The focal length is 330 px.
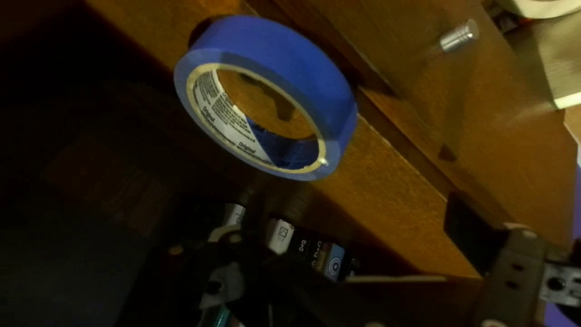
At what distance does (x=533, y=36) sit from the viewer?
34.2cm

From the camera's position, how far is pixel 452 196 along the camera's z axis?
15.4cm

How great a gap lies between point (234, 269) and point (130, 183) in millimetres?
378

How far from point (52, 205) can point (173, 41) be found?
305mm

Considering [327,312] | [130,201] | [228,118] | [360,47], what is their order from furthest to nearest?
[130,201]
[228,118]
[360,47]
[327,312]

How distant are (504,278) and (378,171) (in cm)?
11.6

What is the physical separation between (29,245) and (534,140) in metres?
0.486

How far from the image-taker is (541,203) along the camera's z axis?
0.218 meters

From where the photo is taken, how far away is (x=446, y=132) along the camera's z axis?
0.175 metres

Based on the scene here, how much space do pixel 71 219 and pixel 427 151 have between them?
403mm

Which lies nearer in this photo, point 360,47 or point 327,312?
point 327,312

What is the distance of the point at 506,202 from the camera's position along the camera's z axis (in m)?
0.195

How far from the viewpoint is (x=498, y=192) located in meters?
0.192

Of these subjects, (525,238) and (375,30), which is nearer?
(525,238)

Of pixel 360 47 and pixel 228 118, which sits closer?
pixel 360 47

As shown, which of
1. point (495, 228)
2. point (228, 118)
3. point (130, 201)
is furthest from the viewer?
point (130, 201)

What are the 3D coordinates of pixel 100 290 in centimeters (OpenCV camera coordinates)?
(-22.8, 15.0, 39.8)

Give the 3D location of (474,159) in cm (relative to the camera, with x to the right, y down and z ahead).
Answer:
(10.1, -0.3, 18.5)

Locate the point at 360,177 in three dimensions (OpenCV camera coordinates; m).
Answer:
(0.044, 0.008, 0.215)

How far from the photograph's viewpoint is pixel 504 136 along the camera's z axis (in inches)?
8.11

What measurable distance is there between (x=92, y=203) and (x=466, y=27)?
425 millimetres

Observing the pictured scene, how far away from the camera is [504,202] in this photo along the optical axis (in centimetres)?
19.4

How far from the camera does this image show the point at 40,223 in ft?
1.231
